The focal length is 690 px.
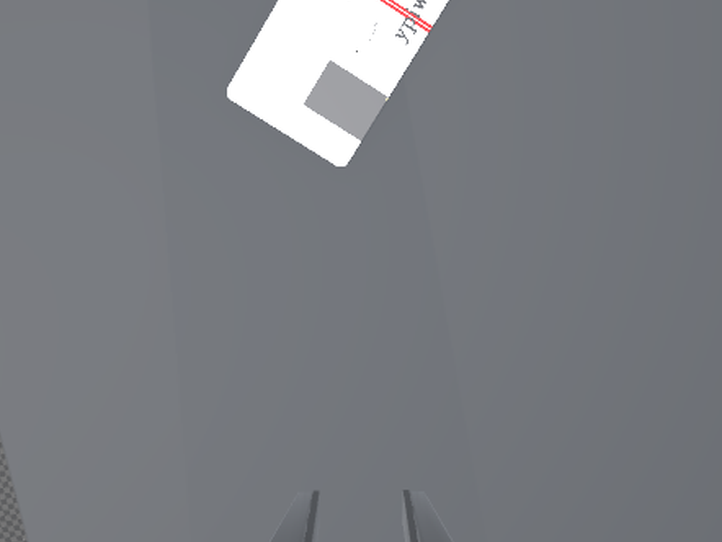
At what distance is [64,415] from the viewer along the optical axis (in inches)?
11.57

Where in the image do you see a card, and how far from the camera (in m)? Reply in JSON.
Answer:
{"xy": [343, 31], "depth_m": 0.259}

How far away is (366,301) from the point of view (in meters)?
0.283

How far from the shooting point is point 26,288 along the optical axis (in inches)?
11.09

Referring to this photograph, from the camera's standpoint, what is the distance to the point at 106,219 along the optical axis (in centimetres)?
27.6

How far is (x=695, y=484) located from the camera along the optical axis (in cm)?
30.1

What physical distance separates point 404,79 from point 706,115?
0.393 feet

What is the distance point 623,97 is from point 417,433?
0.160 meters

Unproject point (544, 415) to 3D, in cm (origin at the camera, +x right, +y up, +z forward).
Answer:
(7.8, -6.1, 29.4)

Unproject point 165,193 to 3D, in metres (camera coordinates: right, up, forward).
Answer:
(-0.077, 0.031, 0.273)

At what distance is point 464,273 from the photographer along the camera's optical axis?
280 mm

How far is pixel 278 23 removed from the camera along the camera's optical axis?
258 mm

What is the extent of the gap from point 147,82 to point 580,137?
0.556 ft

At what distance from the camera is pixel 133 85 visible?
0.264 meters

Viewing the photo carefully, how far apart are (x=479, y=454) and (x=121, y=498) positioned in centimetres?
15.4
